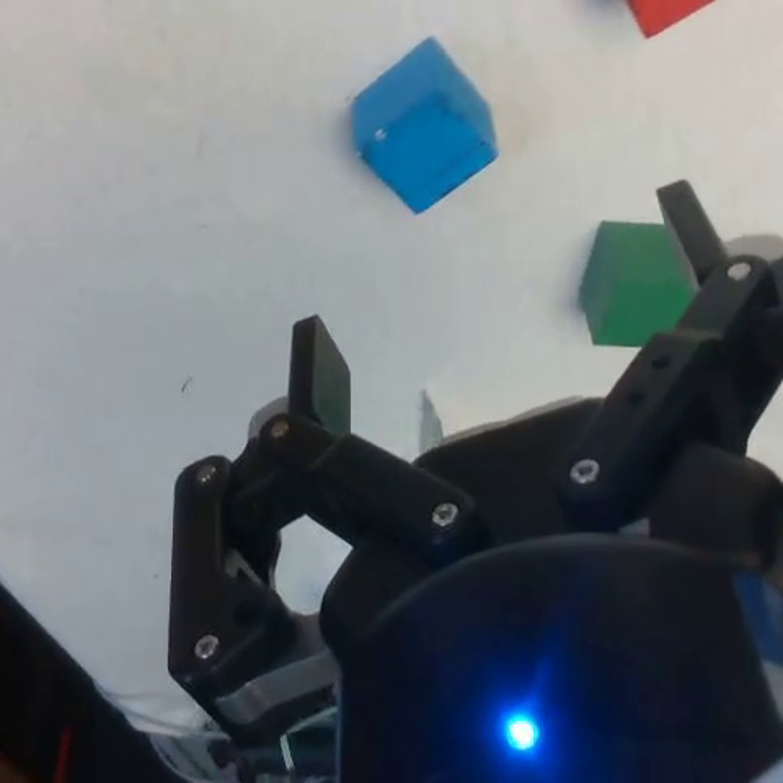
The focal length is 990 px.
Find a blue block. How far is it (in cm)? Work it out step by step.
Position in the image: (424, 134)
Endpoints: (381, 77), (465, 180)
Size in the image = √((465 − 381)² + (180 − 77)²) = 133 px
Real size ≈ 6.5 cm
Distance = focal length × real size / size in the image = 990 × 6.5 / 133 = 48.4 cm
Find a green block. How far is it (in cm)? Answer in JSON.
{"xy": [638, 286], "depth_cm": 51.7}
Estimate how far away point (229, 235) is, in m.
0.555
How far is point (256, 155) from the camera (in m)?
0.520
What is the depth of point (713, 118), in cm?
50.9
